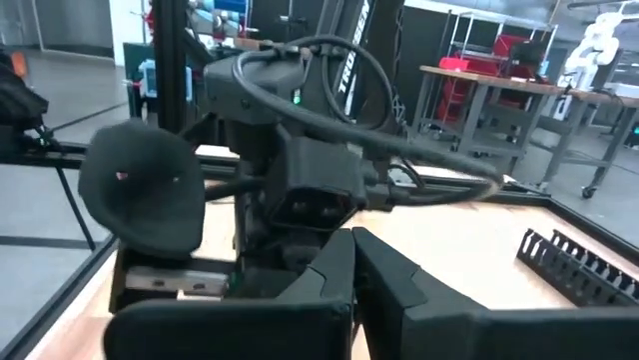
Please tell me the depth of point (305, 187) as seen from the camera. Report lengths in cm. 17.1
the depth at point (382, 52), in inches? 17.7
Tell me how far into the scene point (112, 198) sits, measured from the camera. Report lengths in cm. 15.0
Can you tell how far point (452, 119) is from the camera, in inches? 150.6
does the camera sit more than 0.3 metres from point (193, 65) Yes.
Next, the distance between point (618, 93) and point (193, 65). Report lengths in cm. 370.8
